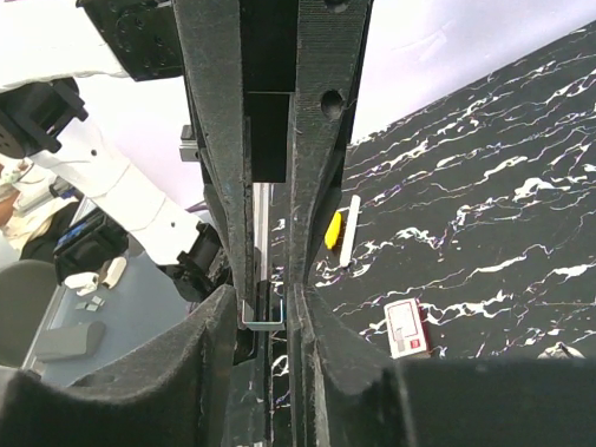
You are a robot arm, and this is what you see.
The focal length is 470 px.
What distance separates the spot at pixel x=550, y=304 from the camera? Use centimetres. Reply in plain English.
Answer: About 44.0 cm from the camera.
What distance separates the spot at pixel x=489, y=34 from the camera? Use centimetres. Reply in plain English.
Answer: About 72.3 cm from the camera.
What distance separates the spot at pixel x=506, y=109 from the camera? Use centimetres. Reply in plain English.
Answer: About 64.8 cm from the camera.
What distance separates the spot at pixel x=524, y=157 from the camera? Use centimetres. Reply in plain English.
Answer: About 57.6 cm from the camera.
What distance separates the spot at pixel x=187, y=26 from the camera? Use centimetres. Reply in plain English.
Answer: About 15.1 cm from the camera.
